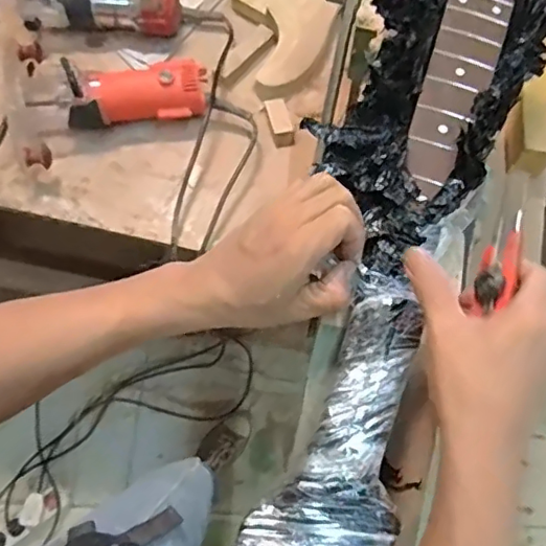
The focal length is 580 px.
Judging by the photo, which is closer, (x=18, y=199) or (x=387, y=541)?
(x=387, y=541)

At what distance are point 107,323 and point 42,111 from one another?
544mm

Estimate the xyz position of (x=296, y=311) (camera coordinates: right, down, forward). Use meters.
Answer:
(0.017, 0.028, 0.416)

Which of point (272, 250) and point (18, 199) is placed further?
point (18, 199)

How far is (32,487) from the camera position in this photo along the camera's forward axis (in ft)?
4.310

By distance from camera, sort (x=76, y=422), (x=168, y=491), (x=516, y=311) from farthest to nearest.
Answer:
(x=76, y=422), (x=168, y=491), (x=516, y=311)

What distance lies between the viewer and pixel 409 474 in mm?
424

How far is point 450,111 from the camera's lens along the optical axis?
503mm

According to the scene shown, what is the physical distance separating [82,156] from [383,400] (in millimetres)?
618

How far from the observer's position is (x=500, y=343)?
1.105ft

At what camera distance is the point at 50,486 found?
4.366 ft

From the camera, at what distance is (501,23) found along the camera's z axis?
53.5 centimetres

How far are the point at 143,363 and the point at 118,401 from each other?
10.5 centimetres

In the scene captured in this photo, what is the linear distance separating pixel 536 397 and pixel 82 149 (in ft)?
2.385

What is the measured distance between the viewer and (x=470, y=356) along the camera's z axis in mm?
339

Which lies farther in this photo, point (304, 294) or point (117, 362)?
point (117, 362)

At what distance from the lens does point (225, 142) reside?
856mm

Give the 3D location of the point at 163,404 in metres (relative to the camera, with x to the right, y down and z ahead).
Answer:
(-0.260, 0.318, 1.428)

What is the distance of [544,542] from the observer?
51.37 inches

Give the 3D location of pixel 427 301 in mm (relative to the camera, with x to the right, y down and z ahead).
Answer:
(99, 19, 365)

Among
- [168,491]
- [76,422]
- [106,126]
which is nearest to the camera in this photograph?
[168,491]

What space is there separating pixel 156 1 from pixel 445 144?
562 millimetres

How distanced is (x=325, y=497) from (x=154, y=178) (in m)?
0.578
